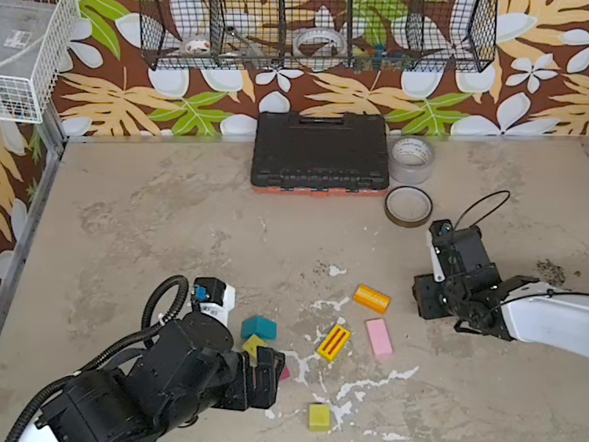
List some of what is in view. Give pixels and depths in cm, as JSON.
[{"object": "yellow green cube", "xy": [320, 419], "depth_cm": 83.5}, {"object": "pink rectangular block", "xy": [381, 345], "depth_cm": 93.5}, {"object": "brown tape ring", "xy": [406, 205], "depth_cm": 111.4}, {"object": "clear glass jar", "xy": [412, 159], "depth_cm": 118.3}, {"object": "white tape roll", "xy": [318, 43], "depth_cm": 100.8}, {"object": "teal roof block", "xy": [267, 329], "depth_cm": 95.4}]
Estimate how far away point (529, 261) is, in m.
1.048
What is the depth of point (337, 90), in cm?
116.2
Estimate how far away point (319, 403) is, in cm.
88.1
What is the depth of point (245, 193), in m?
1.138
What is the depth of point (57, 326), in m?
0.951
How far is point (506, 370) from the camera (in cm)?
92.2
